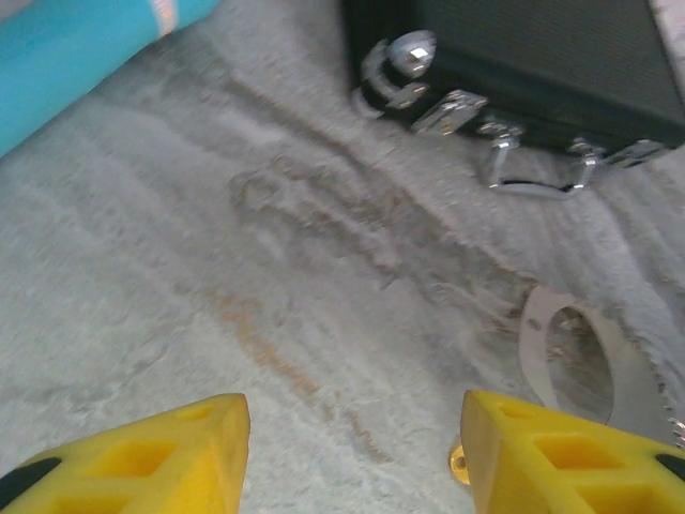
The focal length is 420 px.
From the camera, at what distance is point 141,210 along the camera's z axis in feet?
0.621

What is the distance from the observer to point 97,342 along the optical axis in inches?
6.63

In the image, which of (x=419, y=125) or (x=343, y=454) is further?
(x=419, y=125)

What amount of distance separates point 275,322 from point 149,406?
6.4cm

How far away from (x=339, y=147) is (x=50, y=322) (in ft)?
0.553

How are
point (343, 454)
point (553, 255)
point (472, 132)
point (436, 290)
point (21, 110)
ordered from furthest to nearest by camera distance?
point (553, 255), point (472, 132), point (436, 290), point (343, 454), point (21, 110)

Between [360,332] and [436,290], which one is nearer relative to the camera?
[360,332]

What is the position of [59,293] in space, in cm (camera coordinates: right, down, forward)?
(-11.5, 1.5, 16.6)

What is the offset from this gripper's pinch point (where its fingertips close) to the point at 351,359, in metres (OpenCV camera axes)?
(0.001, 0.018, 0.125)

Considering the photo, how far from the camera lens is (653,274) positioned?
37.6 centimetres

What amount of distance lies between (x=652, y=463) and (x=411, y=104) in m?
0.218

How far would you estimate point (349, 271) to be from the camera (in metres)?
0.231

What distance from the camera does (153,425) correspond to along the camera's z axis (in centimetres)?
7.6

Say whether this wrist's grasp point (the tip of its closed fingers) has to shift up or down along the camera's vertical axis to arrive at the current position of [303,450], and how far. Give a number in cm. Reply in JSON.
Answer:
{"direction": "down", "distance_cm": 5.5}

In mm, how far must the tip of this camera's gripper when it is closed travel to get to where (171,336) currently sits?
118

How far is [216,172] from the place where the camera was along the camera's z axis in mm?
210

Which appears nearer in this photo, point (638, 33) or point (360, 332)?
point (360, 332)

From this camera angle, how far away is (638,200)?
39.8 centimetres

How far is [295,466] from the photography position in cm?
19.1

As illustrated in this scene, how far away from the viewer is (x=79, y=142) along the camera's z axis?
185 millimetres

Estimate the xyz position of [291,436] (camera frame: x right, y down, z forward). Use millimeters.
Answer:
(-26, 83, 194)

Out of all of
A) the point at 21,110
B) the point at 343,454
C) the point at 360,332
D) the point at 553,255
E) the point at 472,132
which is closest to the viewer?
the point at 21,110

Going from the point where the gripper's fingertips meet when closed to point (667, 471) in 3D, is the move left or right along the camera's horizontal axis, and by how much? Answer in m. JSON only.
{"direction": "right", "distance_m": 0.044}

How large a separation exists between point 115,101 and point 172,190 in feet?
0.163

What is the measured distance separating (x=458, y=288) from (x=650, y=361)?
7.94 inches

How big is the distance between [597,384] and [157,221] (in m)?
0.310

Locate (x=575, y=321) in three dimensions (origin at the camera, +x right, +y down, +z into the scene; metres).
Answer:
(0.168, 0.047, 0.308)
